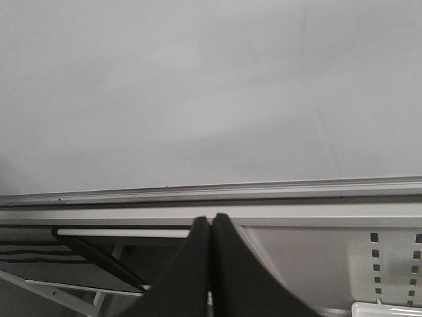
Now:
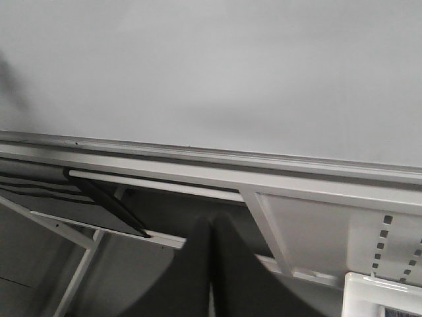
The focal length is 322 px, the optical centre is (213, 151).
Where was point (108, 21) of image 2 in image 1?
[70, 76]
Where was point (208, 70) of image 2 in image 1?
[168, 109]
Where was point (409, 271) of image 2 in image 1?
[413, 292]
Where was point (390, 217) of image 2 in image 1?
[376, 234]
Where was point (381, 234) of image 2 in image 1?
[373, 255]
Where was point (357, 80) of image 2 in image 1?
[302, 100]
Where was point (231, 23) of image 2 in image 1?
[178, 64]
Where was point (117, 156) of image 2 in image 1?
[101, 208]
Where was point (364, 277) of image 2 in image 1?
[371, 306]
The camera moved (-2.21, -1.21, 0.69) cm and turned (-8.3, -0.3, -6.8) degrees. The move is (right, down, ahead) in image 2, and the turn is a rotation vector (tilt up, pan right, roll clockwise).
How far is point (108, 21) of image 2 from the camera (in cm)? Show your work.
Same point in image 1: (70, 76)
Lens distortion: small
With the camera's turn undone = (70, 76) rotated by (8.3, 0.3, 6.8) degrees = (78, 8)
Shift in x = 78 - 108 = -30 px
Pixels from centre = 78 - 213 = -135 px
Depth = (focal length * move right - pixels from centre * move ahead) / shift = (322 * (-2.21) - (-135) * 0.69) / (-30) = (-711.62 - (-93.15)) / (-30) = -618.47 / (-30) = 20.6 cm
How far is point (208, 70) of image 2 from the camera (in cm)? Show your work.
Same point in image 1: (168, 109)
Lens distortion: small
With the camera's turn undone = (168, 109) rotated by (8.3, 0.3, 6.8) degrees = (177, 55)
Shift in x = 177 - 208 = -31 px
Pixels from centre = 177 - 213 = -36 px
Depth = (focal length * move right - pixels from centre * move ahead) / shift = (322 * (-2.21) - (-36) * 0.69) / (-31) = (-711.62 - (-24.84)) / (-31) = -686.78 / (-31) = 22.2 cm
